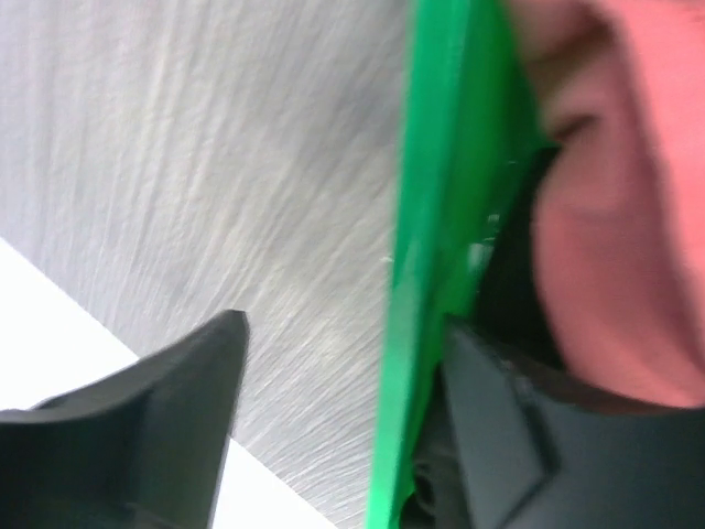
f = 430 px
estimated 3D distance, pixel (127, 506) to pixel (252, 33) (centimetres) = 16
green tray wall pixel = (424, 266)
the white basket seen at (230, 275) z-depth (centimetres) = Can't see any white basket
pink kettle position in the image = Pink kettle not found
